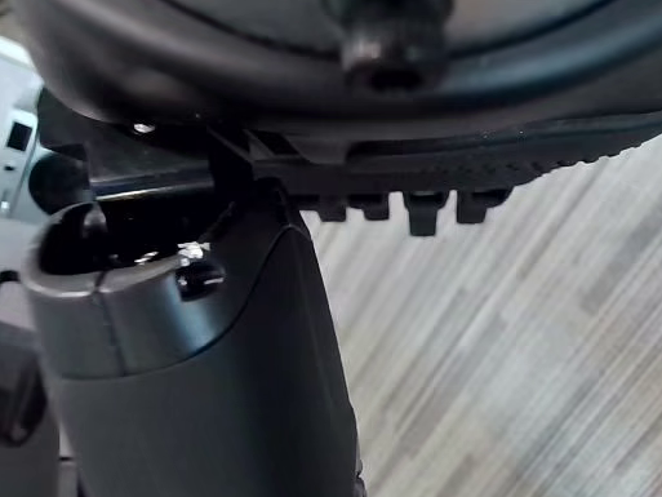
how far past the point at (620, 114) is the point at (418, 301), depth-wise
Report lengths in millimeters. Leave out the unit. 666
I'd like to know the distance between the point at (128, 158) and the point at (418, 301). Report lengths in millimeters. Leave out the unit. 701
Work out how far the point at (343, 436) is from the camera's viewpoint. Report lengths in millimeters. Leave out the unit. 85
